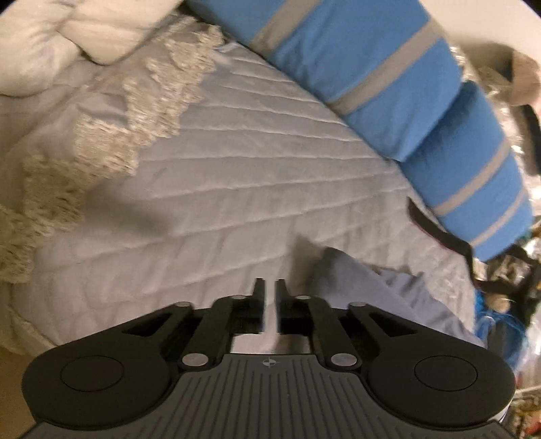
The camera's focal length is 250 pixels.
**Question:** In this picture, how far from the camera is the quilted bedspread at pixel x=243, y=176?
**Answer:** approx. 306 millimeters

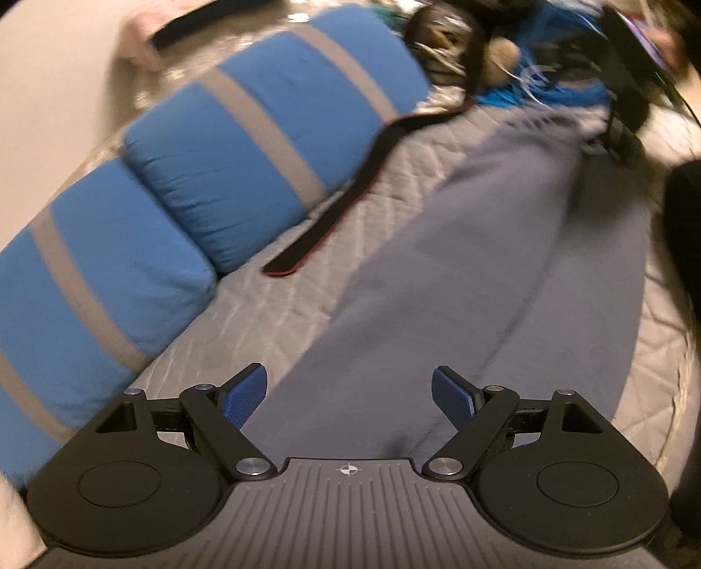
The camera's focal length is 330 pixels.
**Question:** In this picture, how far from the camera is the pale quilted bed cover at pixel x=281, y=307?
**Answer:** approx. 396 millimeters

